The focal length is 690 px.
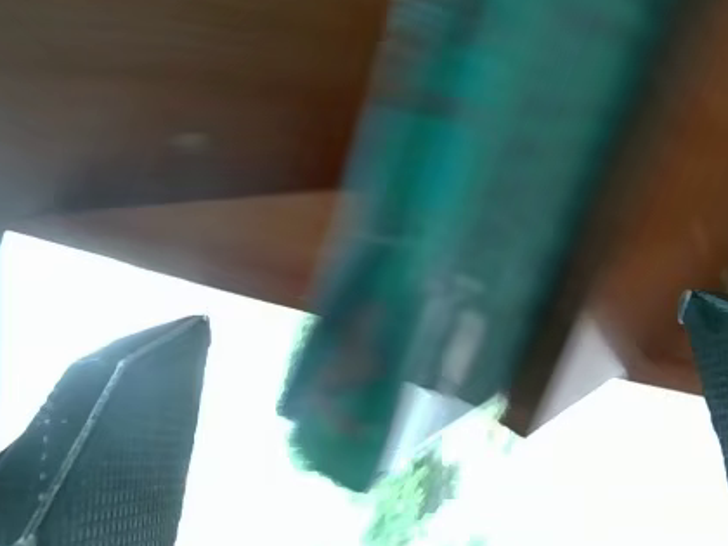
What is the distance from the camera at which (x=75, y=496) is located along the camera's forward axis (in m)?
0.064

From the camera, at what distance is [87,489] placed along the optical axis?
6.6cm

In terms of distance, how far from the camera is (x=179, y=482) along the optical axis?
0.297 feet

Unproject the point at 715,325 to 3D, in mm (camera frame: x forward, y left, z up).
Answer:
(96, -50, -7)

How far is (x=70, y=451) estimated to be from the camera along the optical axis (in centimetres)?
6.5

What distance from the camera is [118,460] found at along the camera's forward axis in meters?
0.072

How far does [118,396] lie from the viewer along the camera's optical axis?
2.89 inches

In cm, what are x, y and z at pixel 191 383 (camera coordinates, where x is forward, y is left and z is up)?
(9.7, 2.4, -1.6)

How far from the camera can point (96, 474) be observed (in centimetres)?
6.7

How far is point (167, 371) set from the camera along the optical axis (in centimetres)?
8.7

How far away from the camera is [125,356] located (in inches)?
3.09
